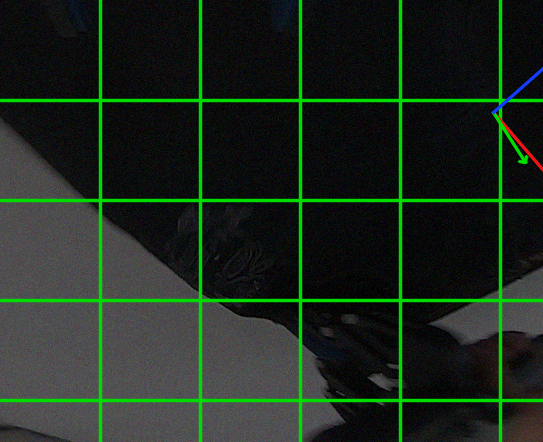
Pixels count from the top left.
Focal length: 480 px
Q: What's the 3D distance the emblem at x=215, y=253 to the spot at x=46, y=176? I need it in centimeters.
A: Approx. 12.8 cm
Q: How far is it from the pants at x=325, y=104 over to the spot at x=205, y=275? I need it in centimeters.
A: Approx. 17.0 cm
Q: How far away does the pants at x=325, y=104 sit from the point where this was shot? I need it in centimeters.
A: Approx. 25.4 cm
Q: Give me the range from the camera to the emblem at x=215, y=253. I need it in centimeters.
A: Approx. 34.3 cm
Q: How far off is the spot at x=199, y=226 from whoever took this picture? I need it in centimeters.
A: Approx. 31.6 cm
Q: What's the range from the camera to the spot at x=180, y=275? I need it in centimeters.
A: Approx. 36.5 cm
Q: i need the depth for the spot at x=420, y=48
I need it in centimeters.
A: Approx. 23.3 cm
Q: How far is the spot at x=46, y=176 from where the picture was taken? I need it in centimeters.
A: Approx. 29.2 cm
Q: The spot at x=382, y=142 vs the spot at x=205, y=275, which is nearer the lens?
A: The spot at x=382, y=142
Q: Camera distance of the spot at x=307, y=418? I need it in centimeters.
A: Approx. 74.5 cm
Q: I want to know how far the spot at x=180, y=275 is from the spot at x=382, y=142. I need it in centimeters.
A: Approx. 18.1 cm
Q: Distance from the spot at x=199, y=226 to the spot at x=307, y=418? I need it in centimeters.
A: Approx. 54.6 cm
